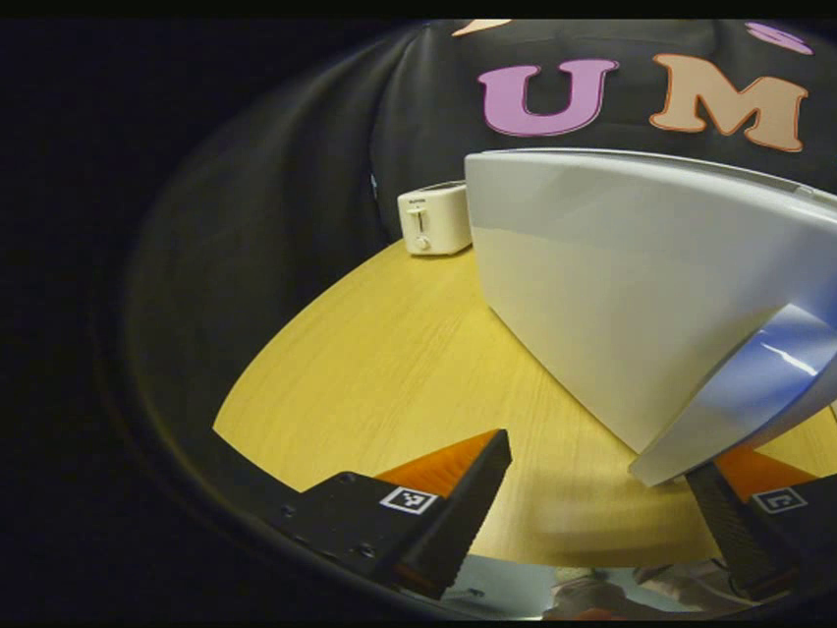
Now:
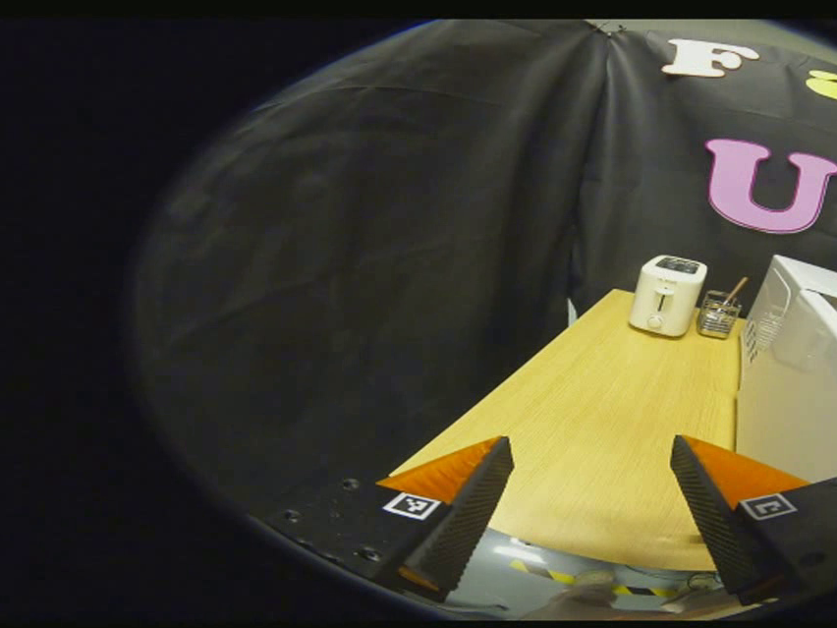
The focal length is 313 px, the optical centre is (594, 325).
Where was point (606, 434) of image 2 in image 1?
[336, 359]
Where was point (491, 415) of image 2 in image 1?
[265, 362]
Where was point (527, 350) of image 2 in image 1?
hidden
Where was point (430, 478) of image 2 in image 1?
on the gripper
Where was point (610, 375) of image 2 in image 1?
[364, 304]
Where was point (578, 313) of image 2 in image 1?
hidden
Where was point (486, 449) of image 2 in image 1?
on the gripper
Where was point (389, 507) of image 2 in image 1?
on the gripper
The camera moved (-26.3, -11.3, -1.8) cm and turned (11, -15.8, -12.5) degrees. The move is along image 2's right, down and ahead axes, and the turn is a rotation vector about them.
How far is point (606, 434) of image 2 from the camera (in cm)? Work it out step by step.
Match in image 1: (336, 359)
Lens distortion: too large to triangulate
Estimated depth ≈ 39.0 cm
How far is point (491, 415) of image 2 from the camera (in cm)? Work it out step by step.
Match in image 1: (265, 362)
Lens distortion: too large to triangulate
Estimated depth ≈ 39.3 cm
